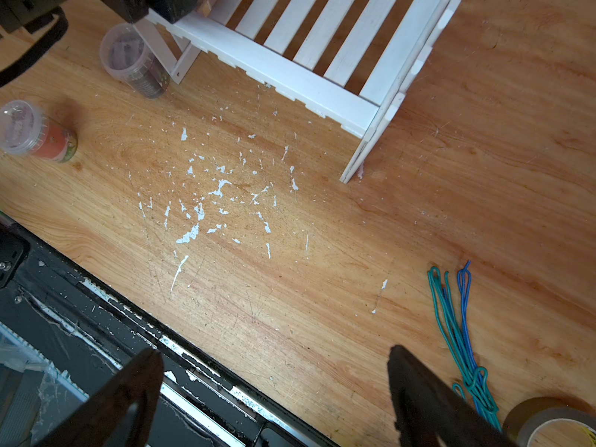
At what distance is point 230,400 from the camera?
0.311 metres

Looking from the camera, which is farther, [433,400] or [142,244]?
[142,244]

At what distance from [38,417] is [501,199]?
2.160ft

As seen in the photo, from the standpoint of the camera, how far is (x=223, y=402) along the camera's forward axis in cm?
31.0

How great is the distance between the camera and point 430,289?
31.9 centimetres

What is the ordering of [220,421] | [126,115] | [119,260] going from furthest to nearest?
[126,115] > [119,260] > [220,421]

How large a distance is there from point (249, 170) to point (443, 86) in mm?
277

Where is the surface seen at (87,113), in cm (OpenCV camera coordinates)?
(-33.3, -16.3, 35.9)

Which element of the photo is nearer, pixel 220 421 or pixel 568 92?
pixel 220 421

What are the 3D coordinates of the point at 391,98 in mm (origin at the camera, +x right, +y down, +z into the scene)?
(69, -88, 194)

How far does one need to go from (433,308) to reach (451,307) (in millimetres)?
18

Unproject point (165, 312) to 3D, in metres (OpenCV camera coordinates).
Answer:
(-0.179, 0.111, 0.322)

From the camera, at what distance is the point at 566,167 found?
332mm

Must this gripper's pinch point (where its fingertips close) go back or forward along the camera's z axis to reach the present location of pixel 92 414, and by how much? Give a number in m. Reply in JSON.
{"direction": "back", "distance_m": 0.036}

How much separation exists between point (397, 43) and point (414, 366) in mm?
221

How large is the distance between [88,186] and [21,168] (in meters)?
0.128

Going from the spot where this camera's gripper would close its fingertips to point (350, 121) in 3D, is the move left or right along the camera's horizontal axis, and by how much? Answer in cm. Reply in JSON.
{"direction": "right", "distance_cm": 4.9}

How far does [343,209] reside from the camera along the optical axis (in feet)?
1.091

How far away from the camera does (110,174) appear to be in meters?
0.347

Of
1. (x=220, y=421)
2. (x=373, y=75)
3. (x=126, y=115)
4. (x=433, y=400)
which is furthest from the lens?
(x=126, y=115)

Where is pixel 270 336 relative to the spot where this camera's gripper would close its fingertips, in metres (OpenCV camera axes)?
(-0.026, 0.085, 0.221)

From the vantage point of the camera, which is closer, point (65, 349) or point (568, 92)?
point (65, 349)

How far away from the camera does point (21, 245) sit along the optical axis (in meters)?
0.333

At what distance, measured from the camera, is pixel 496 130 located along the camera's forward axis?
339 mm

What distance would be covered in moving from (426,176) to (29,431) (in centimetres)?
61.7

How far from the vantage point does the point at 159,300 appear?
0.324m

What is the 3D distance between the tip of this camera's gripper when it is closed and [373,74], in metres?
0.209
